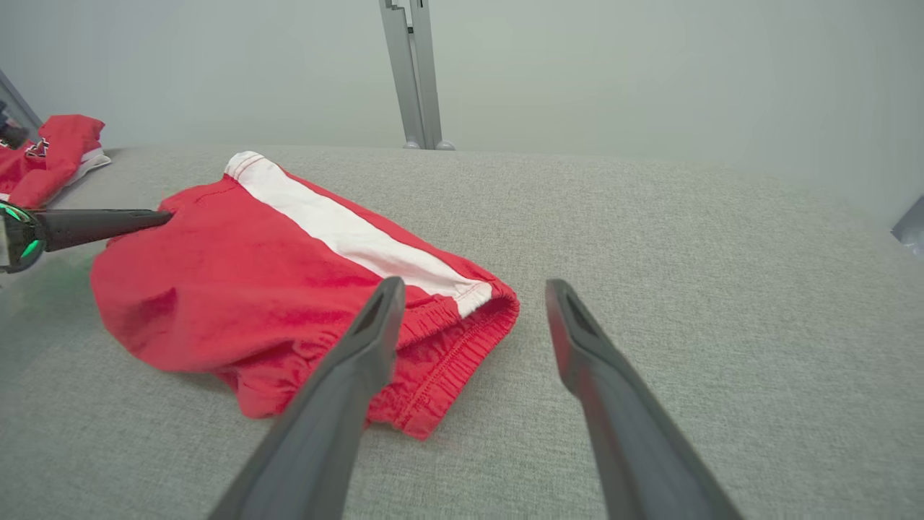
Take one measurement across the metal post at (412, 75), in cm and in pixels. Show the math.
Physical span ≈ 7.8 cm
Edge pixels: (393, 78), (435, 72)
Apparent span = √((435 - 393)² + (78 - 72)²) = 42 px
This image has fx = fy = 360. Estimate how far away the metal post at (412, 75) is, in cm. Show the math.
Depth = focal length · physical span / apparent span = 360 · 7.8 / 42 = 66.9 cm
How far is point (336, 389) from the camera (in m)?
0.07
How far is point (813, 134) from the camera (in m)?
0.60
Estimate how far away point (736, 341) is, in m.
0.21
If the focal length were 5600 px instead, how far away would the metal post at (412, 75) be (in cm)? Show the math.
Depth = focal length · physical span / apparent span = 5600 · 7.8 / 42 = 1040.0 cm
